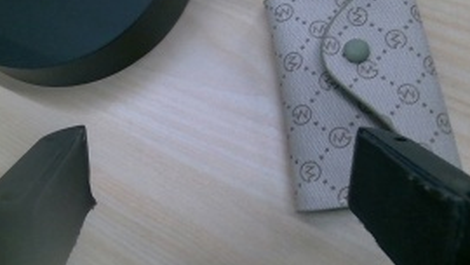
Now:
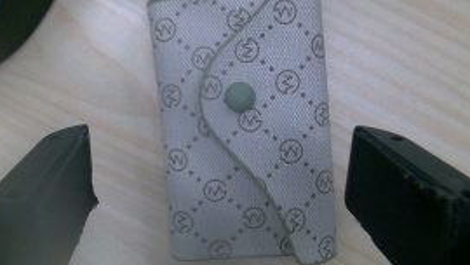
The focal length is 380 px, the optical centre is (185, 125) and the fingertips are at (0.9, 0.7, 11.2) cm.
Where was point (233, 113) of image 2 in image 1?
[351, 64]
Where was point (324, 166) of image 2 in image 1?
[441, 109]
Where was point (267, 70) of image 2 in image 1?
[376, 31]
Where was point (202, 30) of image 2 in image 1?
[316, 9]
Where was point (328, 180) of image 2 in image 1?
[446, 122]
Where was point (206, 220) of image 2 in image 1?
[333, 166]
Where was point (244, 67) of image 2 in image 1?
[357, 29]
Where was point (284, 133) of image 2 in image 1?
[400, 79]
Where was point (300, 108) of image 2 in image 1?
[410, 59]
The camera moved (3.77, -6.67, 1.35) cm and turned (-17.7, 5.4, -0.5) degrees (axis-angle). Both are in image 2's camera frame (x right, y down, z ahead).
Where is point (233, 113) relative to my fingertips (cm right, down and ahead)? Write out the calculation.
Match in image 1: (351, 64)
Lens distortion: small
Corrected for the turn = (351, 64) rotated by (17.7, -5.4, 0.5) degrees = (325, -61)
Parallax in y = -61 − 113 = -174 px
Pixels from centre = -61 − 125 = -186 px
Depth = (focal length × move down − pixels from centre × move ahead) / parallax = (380 × (-6.67) − (-186) × 1.35) / (-174) = (-2534.6 − (-251.1)) / (-174) = -2283.5 / (-174) = 13.1 cm
Right of the camera = (x − centre x) × depth / focal length = (233 − 185) × 13.1 / 380 = 1.7 cm
Down from the camera = (y − centre y) × depth / focal length = (113 − 125) × 13.1 / 380 = -0.4 cm
From the fingertips = (right, down, depth) − fingertips = (1.7, -0.4, 13.1) − (0.9, 0.7, 11.2) = (0.8, -1.1, 1.9) cm
Is that point where the fingertips would close? no
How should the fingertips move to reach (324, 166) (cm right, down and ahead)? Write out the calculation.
Match in image 1: (441, 109)
Lens distortion: small
Corrected for the turn = (441, 109) rotated by (17.7, -5.4, 0.5) degrees = (406, -7)
Parallax in y = -7 − 166 = -173 px
Pixels from centre = -7 − 125 = -132 px
Depth = (focal length × move down − pixels from centre × move ahead) / parallax = (380 × (-6.67) − (-132) × 1.35) / (-173) = (-2534.6 − (-178.2)) / (-173) = -2356.4 / (-173) = 13.6 cm
Right of the camera = (x − centre x) × depth / focal length = (324 − 185) × 13.6 / 380 = 5.0 cm
Down from the camera = (y − centre y) × depth / focal length = (166 − 125) × 13.6 / 380 = 1.5 cm
From the fingertips = (right, down, depth) − fingertips = (5.0, 1.5, 13.6) − (0.9, 0.7, 11.2) = (4.1, 0.8, 2.4) cm
Is that point where the fingertips would close? no
